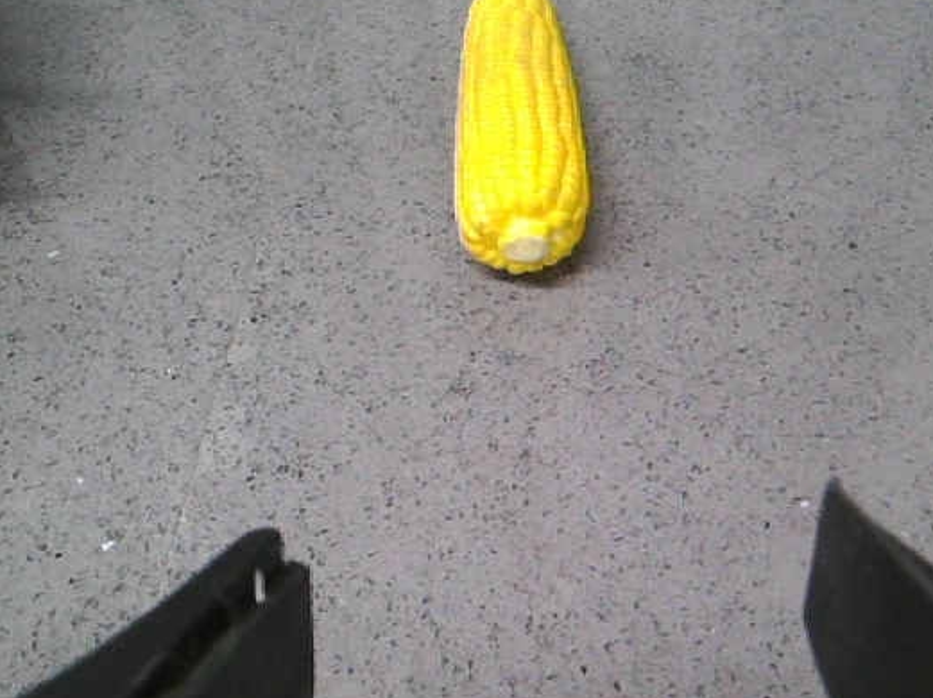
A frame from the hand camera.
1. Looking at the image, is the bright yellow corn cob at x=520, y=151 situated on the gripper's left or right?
Left
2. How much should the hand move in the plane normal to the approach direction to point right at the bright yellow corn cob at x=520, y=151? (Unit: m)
Left 0.011 metres / up 0.024 metres
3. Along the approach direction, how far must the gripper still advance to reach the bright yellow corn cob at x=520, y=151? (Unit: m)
0.231 metres
